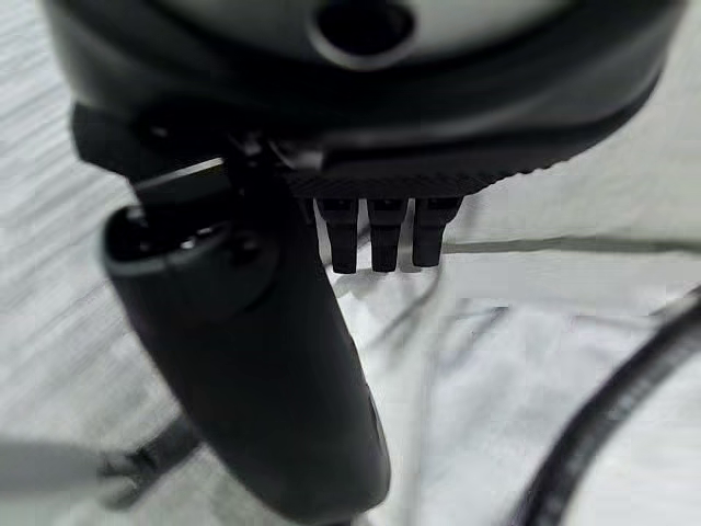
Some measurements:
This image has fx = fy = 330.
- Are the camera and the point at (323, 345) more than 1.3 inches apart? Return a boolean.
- True
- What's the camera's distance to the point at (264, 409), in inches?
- 3.3 inches.
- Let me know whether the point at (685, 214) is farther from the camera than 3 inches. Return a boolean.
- True
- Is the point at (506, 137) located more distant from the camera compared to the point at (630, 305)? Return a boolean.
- False
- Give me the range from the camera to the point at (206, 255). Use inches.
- 1.8 inches.
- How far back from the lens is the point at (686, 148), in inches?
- 5.2 inches.
